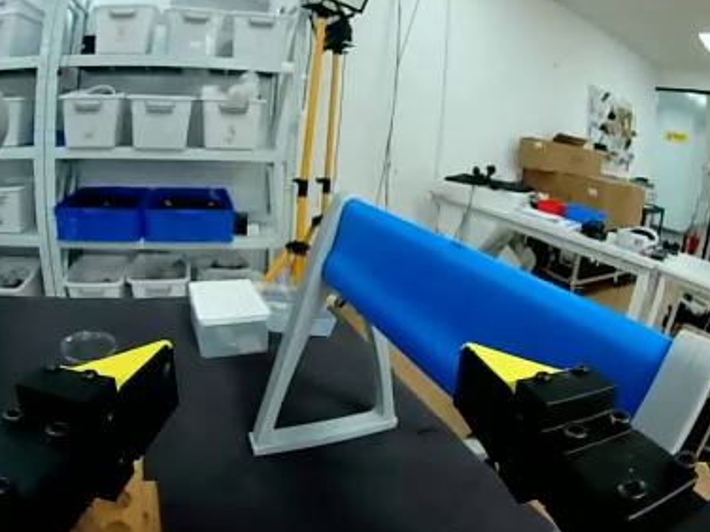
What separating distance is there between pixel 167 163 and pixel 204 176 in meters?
0.24

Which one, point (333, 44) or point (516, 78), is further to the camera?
point (516, 78)

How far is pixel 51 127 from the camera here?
1.29 meters

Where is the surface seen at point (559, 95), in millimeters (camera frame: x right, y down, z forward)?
(1989, -1530, 3170)

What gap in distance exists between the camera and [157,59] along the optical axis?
4.505 feet

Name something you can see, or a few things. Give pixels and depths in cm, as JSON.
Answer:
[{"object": "white box", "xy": [229, 317], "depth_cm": 52.6}, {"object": "blue bar", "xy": [501, 308], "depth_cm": 17.2}]

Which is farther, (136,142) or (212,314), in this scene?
(136,142)

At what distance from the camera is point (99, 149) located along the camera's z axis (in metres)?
1.40

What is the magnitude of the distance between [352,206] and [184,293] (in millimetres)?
1683

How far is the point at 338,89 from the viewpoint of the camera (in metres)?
1.99

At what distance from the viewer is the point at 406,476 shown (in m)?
0.37

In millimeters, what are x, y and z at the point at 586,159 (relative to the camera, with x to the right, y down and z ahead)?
(2117, -878, 3077)

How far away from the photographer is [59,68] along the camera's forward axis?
4.033 ft

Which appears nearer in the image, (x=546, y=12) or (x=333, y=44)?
(x=333, y=44)

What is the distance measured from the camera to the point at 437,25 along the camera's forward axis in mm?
2441

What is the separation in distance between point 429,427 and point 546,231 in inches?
60.88

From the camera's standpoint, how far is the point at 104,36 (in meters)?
1.25

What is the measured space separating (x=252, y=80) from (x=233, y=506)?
1532mm
